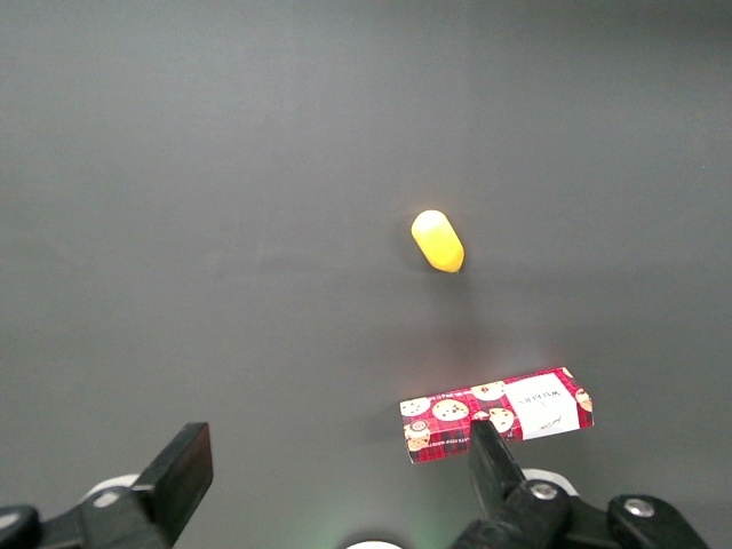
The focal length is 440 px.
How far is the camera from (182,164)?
56.8 centimetres

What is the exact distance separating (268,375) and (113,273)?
0.252 meters

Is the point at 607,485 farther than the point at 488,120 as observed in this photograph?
Yes

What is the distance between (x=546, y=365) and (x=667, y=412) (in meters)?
0.198

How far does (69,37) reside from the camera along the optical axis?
0.538 meters

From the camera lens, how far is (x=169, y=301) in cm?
60.9

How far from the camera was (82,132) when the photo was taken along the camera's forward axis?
562mm

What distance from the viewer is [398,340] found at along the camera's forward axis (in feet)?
2.031

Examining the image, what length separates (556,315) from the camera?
0.611 metres

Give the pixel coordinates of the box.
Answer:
(498, 415)

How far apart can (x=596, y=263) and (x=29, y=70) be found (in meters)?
0.766

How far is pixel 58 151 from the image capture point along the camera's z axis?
1.862 ft

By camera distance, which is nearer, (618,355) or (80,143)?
(80,143)

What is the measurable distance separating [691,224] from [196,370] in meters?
0.707

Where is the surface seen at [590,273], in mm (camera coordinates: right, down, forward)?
(300, -9, 599)

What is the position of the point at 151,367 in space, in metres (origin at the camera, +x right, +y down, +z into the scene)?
(-0.311, 0.125, 0.631)

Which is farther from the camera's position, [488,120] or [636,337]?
[636,337]

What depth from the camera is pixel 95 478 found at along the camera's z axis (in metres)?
0.674
